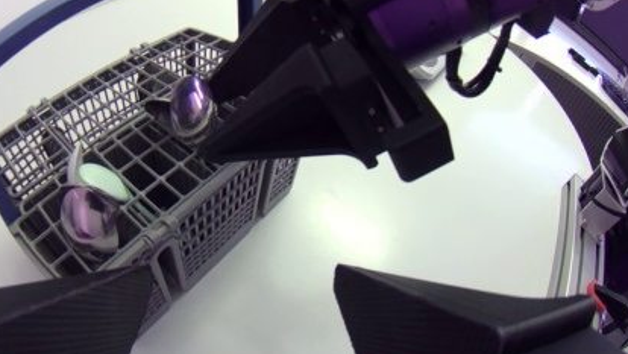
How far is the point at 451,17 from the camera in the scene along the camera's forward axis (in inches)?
5.16

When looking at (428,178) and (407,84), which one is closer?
(407,84)

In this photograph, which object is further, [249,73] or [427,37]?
[249,73]

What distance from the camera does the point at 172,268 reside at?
0.630 feet

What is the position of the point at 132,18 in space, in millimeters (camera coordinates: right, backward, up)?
(-313, -511, 292)

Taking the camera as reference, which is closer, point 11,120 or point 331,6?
point 331,6

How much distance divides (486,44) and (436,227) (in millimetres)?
667

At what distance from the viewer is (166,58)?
250mm

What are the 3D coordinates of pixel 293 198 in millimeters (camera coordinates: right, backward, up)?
(-20, -335, -21)

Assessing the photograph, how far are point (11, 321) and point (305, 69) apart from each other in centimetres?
11.5

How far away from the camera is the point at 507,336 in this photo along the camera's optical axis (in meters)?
0.045

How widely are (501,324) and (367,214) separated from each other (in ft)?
0.971

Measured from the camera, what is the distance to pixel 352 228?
12.94 inches

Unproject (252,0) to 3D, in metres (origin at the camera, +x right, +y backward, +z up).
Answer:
(-0.038, -0.218, 0.125)

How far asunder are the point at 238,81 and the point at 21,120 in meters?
0.158

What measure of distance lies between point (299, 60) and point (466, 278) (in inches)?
11.63

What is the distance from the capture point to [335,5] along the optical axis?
142 mm

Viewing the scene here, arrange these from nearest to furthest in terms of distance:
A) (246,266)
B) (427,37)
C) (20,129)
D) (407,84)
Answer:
1. (407,84)
2. (427,37)
3. (20,129)
4. (246,266)

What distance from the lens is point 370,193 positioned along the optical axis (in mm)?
362

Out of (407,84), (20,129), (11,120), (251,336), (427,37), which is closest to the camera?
(407,84)

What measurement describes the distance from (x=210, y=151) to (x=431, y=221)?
282 mm

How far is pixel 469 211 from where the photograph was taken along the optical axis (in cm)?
38.1

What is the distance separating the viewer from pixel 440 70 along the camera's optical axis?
588 mm
